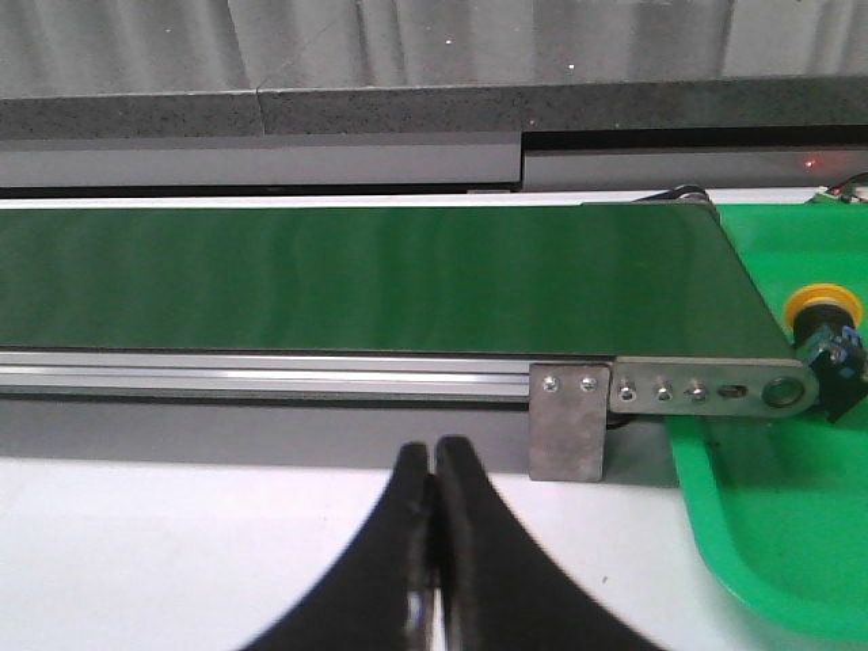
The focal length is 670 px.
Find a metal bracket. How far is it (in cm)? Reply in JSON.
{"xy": [568, 422], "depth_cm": 30.0}
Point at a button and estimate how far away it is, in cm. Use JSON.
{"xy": [825, 326], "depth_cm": 33.7}
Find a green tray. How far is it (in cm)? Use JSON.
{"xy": [787, 543], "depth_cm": 28.2}
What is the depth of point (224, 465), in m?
0.342
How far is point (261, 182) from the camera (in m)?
0.625
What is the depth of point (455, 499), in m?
0.091
